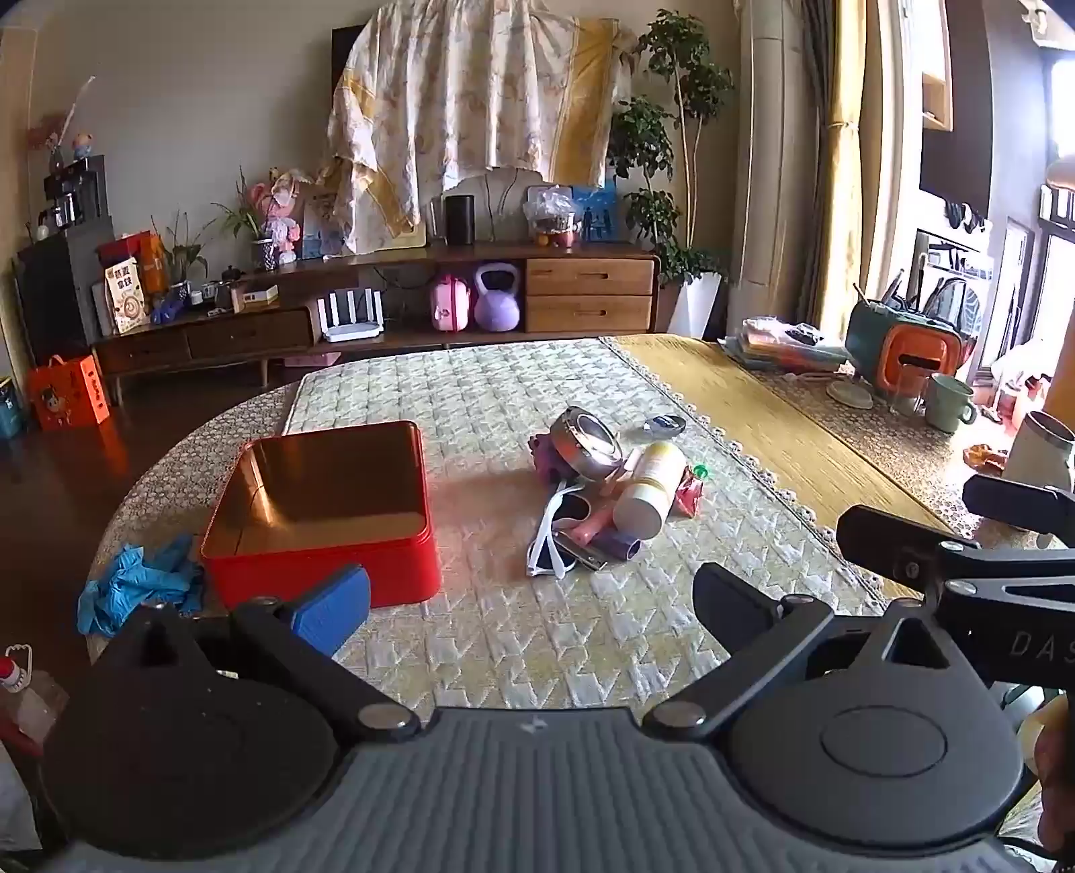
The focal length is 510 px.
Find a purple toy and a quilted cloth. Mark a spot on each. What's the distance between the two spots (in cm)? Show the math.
Purple toy: at (498, 307), depth ≈ 183.7 cm
Quilted cloth: at (502, 638), depth ≈ 33.4 cm
Difference in the image plane ≈ 66.5 cm
Depth difference = 183.7 - 33.4 = 150.3 cm
Total distance = sqrt(difference in the image plane^2 + depth difference^2) = sqrt(66.5^2 + 150.3^2) = 164.4 cm
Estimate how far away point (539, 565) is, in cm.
39.0
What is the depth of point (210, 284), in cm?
177.3
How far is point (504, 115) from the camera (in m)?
1.643
